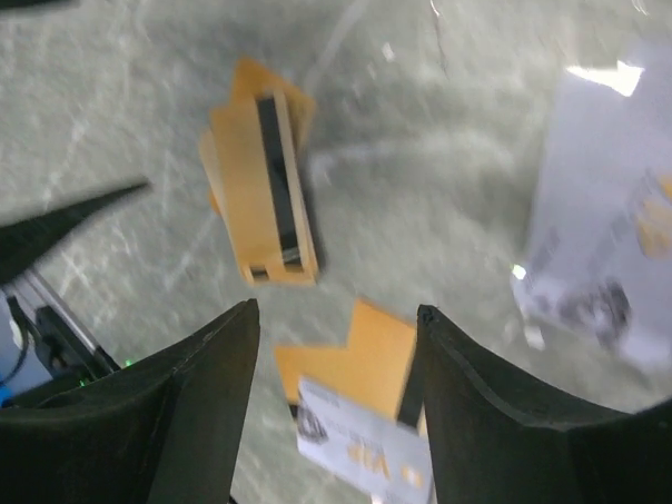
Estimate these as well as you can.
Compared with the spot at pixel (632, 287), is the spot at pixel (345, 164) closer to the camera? nope
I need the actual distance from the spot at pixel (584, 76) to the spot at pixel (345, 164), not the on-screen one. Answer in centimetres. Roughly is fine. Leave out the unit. 10
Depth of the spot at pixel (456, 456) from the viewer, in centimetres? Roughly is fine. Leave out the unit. 8
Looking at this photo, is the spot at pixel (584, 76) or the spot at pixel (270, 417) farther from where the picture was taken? spot at pixel (270, 417)
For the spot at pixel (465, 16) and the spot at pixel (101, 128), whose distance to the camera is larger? spot at pixel (101, 128)
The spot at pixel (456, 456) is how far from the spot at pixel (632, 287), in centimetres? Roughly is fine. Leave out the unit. 11
